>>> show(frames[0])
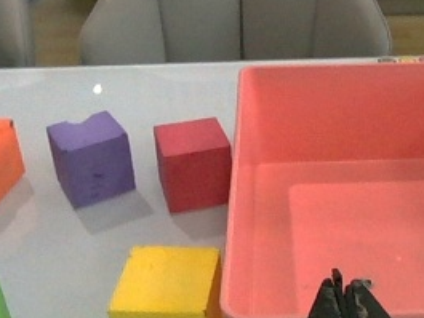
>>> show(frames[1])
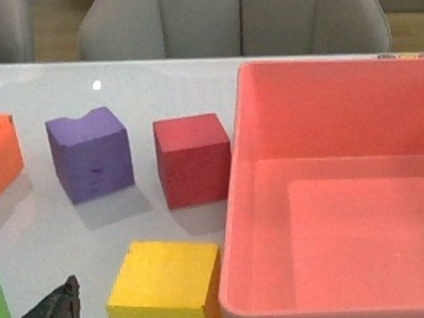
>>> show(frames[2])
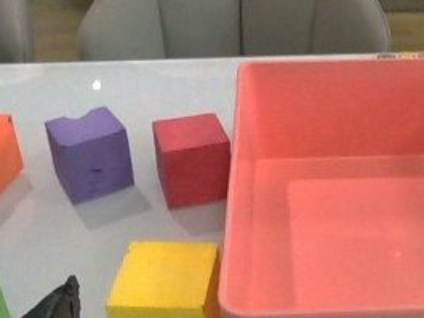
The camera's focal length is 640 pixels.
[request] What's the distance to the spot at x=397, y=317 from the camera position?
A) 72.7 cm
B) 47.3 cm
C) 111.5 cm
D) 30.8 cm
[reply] D
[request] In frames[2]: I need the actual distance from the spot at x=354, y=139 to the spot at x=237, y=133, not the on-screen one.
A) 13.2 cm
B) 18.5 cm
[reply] B
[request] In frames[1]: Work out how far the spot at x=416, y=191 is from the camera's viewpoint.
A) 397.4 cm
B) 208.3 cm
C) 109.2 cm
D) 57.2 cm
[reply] D
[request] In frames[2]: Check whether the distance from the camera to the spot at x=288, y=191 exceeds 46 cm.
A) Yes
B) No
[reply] A
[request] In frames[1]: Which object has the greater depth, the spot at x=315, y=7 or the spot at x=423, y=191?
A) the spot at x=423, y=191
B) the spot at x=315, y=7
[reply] B
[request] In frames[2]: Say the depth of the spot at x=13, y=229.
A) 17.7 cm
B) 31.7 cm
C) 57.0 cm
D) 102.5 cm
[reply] C
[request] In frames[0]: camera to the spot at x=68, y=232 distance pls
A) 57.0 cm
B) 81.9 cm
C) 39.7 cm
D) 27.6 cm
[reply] A
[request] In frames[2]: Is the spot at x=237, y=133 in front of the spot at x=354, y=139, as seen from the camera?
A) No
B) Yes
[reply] B
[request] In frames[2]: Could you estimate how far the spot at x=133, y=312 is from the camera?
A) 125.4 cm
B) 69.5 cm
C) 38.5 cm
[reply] C
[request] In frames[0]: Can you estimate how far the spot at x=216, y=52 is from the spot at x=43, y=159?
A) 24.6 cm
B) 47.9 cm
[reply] B
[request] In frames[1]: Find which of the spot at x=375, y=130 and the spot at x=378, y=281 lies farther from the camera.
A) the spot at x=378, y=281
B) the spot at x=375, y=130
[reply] B
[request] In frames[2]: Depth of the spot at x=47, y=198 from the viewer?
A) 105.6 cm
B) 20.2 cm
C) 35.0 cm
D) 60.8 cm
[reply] D
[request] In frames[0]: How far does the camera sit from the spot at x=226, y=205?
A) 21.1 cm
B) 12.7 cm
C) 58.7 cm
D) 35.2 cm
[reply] C
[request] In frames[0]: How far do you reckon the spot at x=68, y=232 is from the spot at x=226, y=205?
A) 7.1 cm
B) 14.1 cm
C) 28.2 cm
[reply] B
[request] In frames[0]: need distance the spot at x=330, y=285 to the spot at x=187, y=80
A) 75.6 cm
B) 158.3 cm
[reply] A
